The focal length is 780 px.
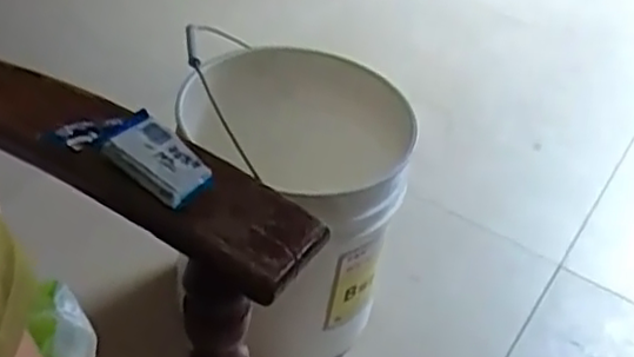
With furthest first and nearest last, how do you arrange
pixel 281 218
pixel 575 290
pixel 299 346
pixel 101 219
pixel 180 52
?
pixel 180 52
pixel 575 290
pixel 101 219
pixel 299 346
pixel 281 218

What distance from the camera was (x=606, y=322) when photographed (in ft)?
4.188

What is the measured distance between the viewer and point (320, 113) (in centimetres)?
114.6

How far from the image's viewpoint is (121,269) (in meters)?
1.186

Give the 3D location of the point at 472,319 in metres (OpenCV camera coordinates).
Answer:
(0.255, 0.232, 1.270)

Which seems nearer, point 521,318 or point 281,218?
point 281,218

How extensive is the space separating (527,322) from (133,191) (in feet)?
2.873

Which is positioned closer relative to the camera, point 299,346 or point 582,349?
point 299,346

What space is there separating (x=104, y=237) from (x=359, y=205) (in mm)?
493

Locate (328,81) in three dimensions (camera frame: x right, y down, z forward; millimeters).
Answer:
(16, -134, 1091)

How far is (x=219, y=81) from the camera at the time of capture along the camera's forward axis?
1160 mm

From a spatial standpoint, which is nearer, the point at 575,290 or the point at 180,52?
the point at 575,290

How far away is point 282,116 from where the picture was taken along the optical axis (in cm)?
117.2

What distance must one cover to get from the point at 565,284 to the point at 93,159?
0.963 metres

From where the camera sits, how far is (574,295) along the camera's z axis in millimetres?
1289

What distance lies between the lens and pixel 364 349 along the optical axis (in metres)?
1.263

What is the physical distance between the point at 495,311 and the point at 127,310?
1.945 ft

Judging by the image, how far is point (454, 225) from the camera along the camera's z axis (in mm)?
1462

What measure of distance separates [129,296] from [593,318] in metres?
0.735

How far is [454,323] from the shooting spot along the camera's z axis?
50.13 inches

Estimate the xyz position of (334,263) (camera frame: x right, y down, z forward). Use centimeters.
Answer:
(2.2, 10.5, 96.4)

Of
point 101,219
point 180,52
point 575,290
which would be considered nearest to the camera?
point 101,219

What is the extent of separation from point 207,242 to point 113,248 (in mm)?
684
